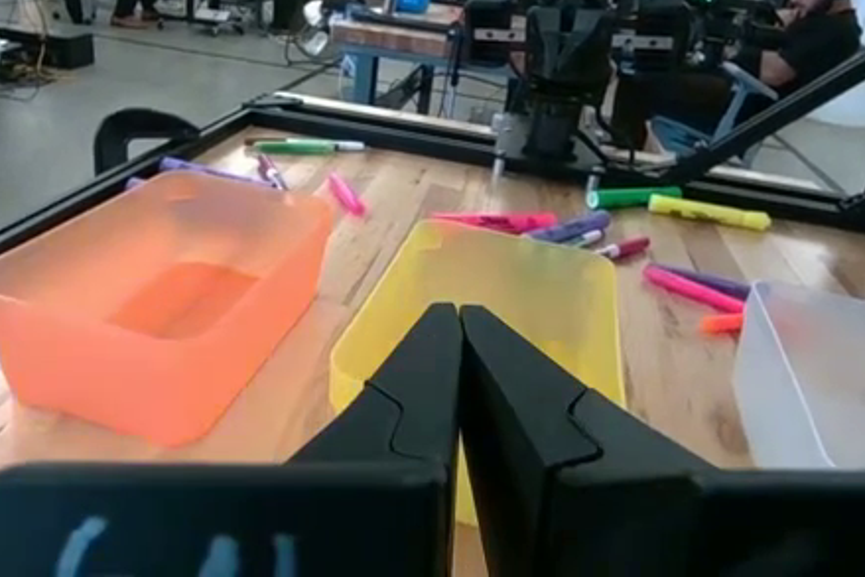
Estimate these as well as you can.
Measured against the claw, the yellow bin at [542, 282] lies right.
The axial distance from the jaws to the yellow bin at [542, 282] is 28.5cm.
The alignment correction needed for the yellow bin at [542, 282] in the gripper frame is 7.7cm right and 12.0cm down.
